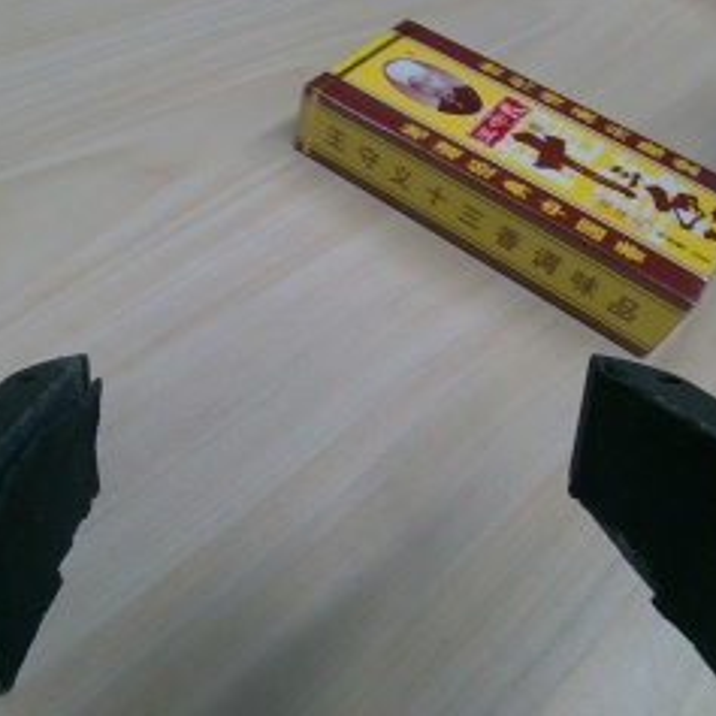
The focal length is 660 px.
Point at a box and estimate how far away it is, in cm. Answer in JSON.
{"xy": [569, 200], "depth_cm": 17.5}
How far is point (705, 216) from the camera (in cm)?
17.8
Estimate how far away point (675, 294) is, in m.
0.161
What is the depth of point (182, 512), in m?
0.140
